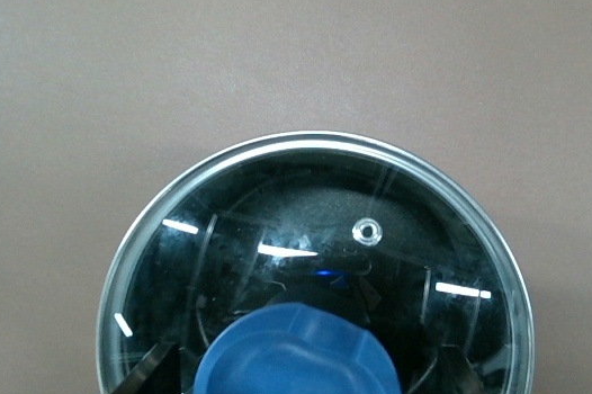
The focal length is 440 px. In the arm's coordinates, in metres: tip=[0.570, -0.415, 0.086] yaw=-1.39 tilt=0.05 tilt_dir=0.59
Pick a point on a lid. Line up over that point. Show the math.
Lid: pixel (340, 217)
Spot straight below the gripper: (310, 353)
Gap right in the image ≈ 0.012 m
Gap up in the image ≈ 0.047 m
Image right, in the arm's axes = (cos(yaw), sin(yaw)) = (cos(-1.39), sin(-1.39)) = (0.180, -0.984)
Image up, in the arm's axes = (-sin(yaw), cos(yaw)) = (0.984, 0.180)
Move = gap right × image right + gap up × image up = 0.012 × (0.180, -0.984) + 0.047 × (0.984, 0.180) = (0.048, -0.003) m
Goal = tip + move = (0.570, -0.415) + (0.048, -0.003) = (0.618, -0.418) m
Length of the move = √(0.048² + (-0.003)²) = 0.048 m
Lined up before the move (within 0.02 m)? 0.048 ≥ 0.02, so no
